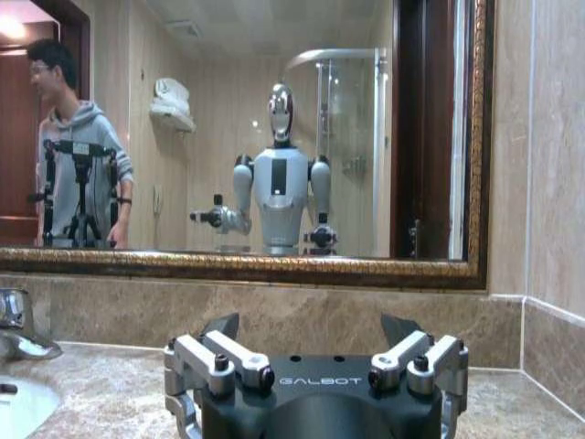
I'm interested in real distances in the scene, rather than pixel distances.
dist the spot at pixel x=350, y=121 to the spot at pixel x=96, y=166 = 1.17 metres
foreground pick, the spot at pixel x=135, y=134 vs the spot at pixel x=215, y=62 = the spot at pixel x=135, y=134
the spot at pixel x=350, y=121 depth from viewpoint = 1.56 metres
estimated 3D distance, the spot at pixel x=364, y=19 to the spot at pixel x=135, y=134 = 1.21 metres
depth at the spot at pixel x=203, y=192 = 1.77 metres
